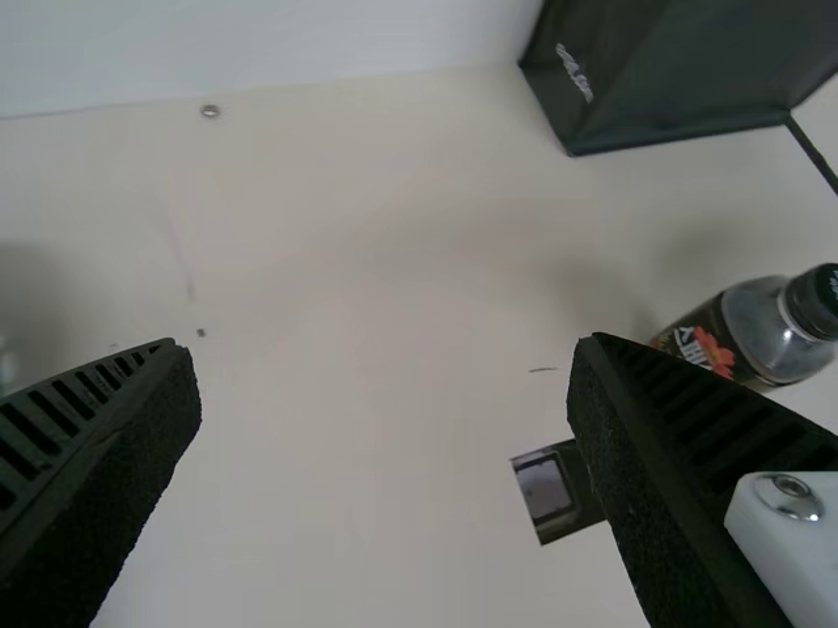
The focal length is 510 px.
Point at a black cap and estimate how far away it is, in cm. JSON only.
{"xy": [813, 291], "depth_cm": 26.6}
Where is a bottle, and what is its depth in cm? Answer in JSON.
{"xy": [764, 334], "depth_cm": 29.1}
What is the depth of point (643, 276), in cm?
45.4
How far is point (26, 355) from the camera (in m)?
0.342
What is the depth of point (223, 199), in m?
0.415
